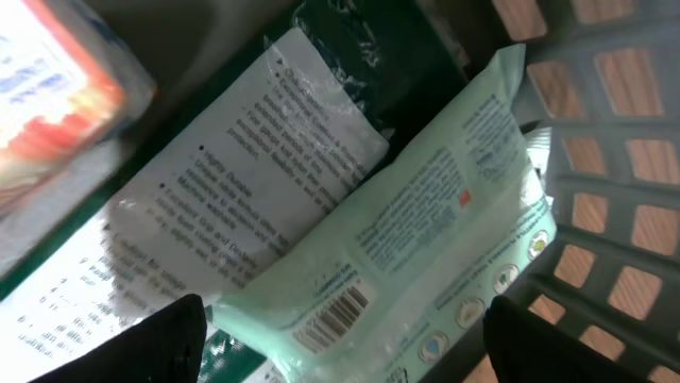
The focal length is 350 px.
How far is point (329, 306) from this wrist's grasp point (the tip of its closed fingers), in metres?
0.008

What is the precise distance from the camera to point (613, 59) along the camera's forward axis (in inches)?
3.93

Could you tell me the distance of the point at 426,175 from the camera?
0.357ft

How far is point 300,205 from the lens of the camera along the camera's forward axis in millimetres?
112

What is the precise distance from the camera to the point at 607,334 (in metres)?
0.133

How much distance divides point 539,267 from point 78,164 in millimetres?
180

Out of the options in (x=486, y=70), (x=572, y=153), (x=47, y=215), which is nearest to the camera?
(x=47, y=215)

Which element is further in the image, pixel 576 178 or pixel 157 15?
pixel 576 178

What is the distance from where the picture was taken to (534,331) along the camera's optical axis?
0.236ft

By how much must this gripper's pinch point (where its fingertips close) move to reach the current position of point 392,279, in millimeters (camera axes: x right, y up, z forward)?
(17, 6, 16)

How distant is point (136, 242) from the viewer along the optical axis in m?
0.098

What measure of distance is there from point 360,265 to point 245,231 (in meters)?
0.037

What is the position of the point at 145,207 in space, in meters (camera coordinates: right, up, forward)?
(-0.056, -0.005, 0.098)

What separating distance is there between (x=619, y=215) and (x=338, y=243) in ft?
0.376

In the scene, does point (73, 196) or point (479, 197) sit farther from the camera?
point (479, 197)

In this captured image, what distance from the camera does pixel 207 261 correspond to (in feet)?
0.343

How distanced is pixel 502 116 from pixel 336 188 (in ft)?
0.198

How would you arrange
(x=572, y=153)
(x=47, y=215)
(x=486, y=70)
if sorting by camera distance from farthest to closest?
1. (x=572, y=153)
2. (x=486, y=70)
3. (x=47, y=215)

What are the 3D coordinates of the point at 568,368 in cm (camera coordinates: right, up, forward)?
(4.1, -3.2, 6.2)

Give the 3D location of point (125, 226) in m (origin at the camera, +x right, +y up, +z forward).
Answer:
(-0.061, -0.010, 0.097)

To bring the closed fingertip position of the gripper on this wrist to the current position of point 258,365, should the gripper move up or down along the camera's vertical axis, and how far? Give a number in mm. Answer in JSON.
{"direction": "down", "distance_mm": 26}

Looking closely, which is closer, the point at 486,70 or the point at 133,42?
the point at 133,42

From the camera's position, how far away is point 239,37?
101 millimetres

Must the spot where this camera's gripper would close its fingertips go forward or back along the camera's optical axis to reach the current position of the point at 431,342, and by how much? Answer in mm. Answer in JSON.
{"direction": "forward", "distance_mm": 32}

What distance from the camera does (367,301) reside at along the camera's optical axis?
109mm

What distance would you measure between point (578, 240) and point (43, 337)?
0.196 metres

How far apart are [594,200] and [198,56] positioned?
157 millimetres
